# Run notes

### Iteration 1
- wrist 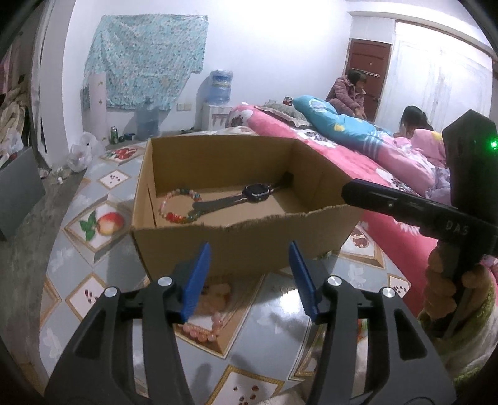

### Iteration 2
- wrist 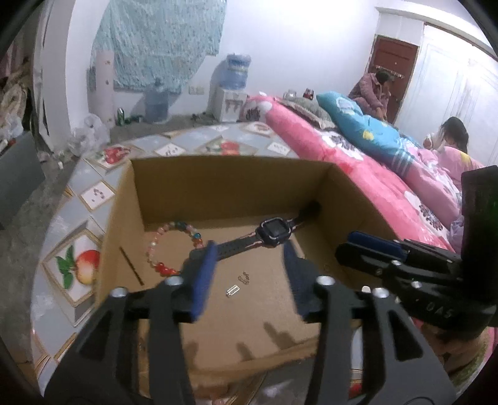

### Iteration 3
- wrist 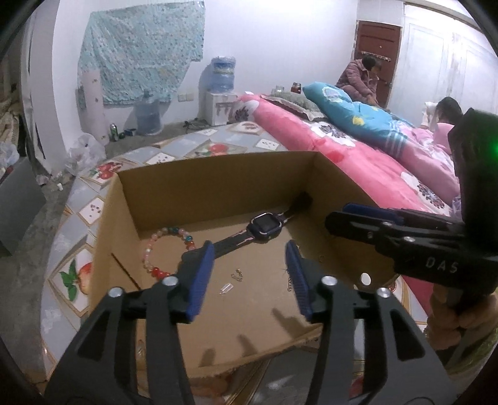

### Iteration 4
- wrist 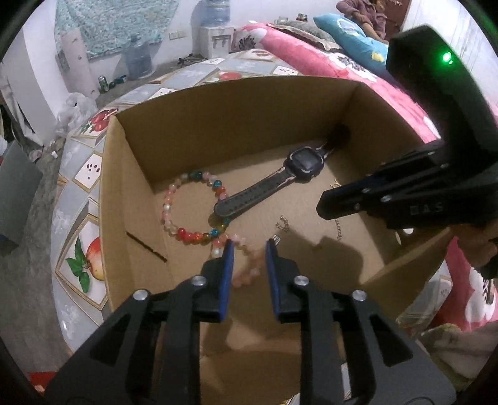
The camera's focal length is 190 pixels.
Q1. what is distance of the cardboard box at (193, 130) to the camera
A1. Approx. 18.1 cm

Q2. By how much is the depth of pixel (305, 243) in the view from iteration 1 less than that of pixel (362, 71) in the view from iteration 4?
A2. 21.4 cm

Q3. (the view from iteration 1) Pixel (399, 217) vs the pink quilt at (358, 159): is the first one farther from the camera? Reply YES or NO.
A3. NO

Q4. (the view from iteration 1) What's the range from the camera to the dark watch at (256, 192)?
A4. Approx. 36.9 cm

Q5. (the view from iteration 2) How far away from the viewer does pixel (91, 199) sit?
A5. Approx. 25.7 cm

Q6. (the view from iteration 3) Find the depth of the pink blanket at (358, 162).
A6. Approx. 44.9 cm

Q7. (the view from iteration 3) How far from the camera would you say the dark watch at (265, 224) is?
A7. Approx. 28.7 cm

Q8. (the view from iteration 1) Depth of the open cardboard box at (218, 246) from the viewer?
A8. Approx. 16.9 cm

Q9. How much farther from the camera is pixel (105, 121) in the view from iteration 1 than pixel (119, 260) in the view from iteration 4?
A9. 135.4 cm

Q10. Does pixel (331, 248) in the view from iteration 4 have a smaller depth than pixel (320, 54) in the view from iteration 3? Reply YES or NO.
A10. YES

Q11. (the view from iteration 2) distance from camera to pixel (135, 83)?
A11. Approx. 140.4 cm

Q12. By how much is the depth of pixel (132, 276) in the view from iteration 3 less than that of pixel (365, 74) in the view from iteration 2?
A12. 115.0 cm

